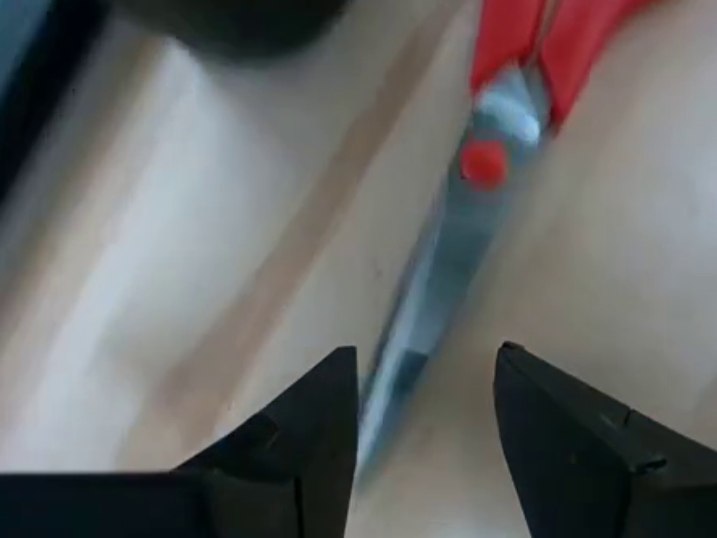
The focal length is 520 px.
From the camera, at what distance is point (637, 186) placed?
0.108 metres

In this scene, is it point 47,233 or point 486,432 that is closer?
point 486,432

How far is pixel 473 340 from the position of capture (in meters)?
0.115

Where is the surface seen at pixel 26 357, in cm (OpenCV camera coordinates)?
(-9.4, 2.5, 15.2)

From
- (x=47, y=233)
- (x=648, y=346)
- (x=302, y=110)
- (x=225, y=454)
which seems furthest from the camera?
(x=47, y=233)

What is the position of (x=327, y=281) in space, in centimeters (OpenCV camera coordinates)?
(-0.7, 0.3, 12.7)

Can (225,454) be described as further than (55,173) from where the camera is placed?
No

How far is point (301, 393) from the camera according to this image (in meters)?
0.080

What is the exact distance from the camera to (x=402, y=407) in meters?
0.118

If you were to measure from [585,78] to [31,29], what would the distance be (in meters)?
0.157

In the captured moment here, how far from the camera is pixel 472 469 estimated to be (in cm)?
11.2

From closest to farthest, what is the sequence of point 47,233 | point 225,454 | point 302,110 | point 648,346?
point 225,454
point 648,346
point 302,110
point 47,233

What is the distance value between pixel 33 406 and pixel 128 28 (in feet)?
0.361

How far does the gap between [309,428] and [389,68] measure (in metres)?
0.092

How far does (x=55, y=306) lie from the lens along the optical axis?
0.150 metres

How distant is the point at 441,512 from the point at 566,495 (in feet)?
0.155

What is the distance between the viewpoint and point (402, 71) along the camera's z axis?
127 mm

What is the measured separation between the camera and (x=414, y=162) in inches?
4.85

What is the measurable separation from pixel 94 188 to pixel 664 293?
0.483ft

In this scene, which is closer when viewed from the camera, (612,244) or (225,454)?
(225,454)

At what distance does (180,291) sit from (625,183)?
0.110 m

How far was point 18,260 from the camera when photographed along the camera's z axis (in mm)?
156

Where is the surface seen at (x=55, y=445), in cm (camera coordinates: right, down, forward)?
(-8.3, 4.8, 14.5)
